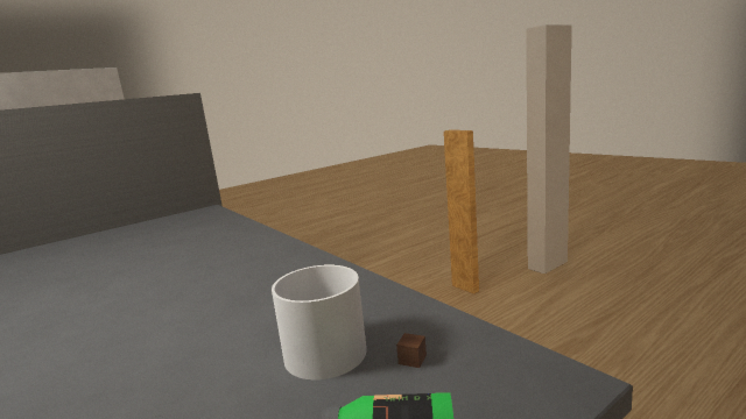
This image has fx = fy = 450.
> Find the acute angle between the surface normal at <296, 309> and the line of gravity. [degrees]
90 deg.
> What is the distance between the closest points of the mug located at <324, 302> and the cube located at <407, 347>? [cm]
3.9 cm.
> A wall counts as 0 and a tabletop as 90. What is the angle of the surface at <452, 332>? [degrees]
90 deg.
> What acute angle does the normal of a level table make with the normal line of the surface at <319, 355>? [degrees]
90 deg.
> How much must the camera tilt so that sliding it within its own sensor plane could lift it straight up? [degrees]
15 deg.
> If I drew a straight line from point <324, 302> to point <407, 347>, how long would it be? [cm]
9.8 cm.
